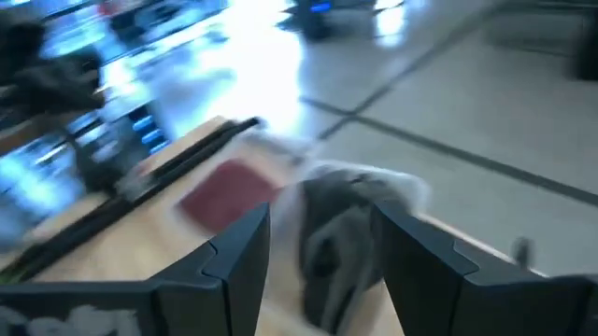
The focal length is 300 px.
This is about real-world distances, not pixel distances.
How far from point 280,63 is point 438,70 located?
161.0 cm

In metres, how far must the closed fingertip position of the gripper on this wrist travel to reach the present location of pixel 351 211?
0.240

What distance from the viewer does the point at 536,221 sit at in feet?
4.659

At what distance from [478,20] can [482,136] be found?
188.8cm

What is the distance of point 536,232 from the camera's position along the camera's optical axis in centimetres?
137.9

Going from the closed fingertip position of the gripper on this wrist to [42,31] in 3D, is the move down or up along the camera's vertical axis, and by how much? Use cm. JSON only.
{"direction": "up", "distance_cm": 18.9}

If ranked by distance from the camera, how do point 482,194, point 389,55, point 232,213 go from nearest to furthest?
point 232,213 < point 482,194 < point 389,55

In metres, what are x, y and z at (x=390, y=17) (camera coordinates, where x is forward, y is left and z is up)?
(3.570, -1.090, 1.796)

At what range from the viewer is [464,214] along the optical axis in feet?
5.031

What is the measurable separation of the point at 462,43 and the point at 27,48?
10.636ft

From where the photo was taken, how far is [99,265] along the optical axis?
0.655 metres

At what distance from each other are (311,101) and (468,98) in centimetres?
120.4

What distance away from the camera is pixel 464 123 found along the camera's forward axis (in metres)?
2.022

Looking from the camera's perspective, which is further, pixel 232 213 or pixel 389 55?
pixel 389 55

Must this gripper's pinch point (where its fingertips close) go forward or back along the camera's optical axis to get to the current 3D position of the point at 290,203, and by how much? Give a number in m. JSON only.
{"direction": "forward", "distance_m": 0.345}

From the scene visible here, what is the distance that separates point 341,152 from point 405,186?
1673 millimetres

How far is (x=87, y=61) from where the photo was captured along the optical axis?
0.380 m

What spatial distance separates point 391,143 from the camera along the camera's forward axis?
2.043 m

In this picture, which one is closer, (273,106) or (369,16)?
(273,106)

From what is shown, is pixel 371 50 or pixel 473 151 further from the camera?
pixel 371 50

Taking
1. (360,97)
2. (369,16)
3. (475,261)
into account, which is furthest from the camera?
(369,16)

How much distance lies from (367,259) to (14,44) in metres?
0.469

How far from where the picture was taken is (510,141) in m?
1.816

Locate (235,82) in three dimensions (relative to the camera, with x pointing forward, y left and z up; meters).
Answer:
(3.181, 0.652, 0.905)

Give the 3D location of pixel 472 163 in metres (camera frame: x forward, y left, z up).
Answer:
(1.760, -1.017, 0.029)

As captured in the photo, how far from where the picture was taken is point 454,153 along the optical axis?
6.075ft

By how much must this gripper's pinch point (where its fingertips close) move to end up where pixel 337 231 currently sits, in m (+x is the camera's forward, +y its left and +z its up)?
(0.218, -0.032, -0.048)
